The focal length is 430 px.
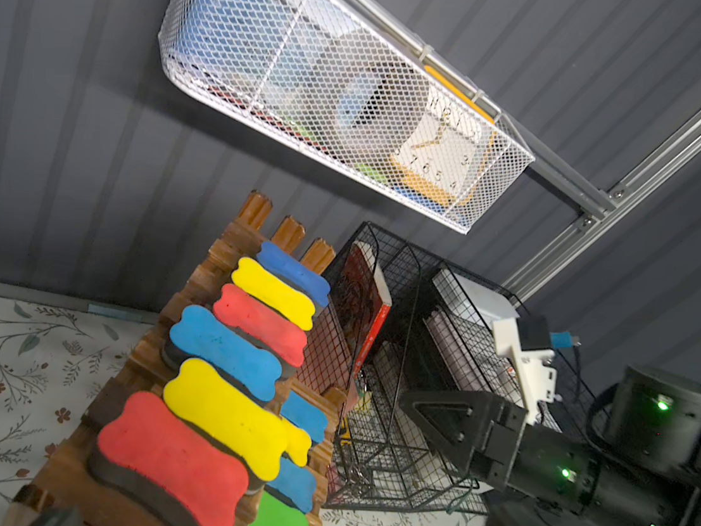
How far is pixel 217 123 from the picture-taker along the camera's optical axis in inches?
18.66

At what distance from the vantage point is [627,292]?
798 millimetres

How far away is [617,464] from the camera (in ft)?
1.151

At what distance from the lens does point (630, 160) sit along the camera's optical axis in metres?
0.794

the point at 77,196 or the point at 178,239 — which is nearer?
the point at 77,196

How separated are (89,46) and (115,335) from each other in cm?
32.5

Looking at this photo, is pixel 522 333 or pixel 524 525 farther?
pixel 522 333

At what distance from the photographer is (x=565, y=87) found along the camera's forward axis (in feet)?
2.082

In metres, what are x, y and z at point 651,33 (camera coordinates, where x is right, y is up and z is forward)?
(0.370, 0.269, 0.629)

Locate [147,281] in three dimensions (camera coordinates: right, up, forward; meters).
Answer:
(-0.297, -0.025, 0.578)

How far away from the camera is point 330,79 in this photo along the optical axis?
1.188ft

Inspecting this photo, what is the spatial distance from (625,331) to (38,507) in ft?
2.825

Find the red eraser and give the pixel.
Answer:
[170, 466]

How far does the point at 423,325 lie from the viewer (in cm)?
78.5

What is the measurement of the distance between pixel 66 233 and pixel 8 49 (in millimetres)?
205

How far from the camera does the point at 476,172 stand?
0.495m

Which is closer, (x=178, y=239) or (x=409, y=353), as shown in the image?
(x=178, y=239)

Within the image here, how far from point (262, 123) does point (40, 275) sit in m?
0.391
